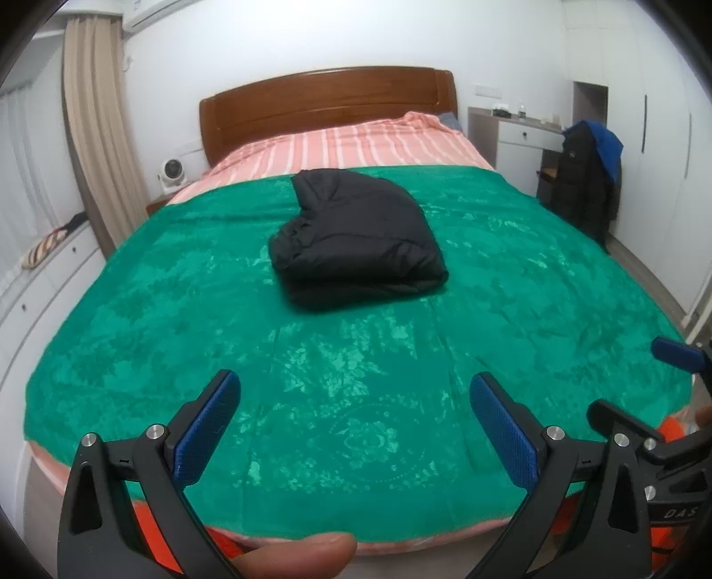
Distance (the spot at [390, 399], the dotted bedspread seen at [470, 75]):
no dotted bedspread in view
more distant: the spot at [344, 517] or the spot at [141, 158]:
the spot at [141, 158]
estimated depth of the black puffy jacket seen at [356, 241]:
37cm
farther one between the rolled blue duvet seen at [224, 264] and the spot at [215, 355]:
not in this picture
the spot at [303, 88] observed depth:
141cm
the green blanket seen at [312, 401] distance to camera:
29cm
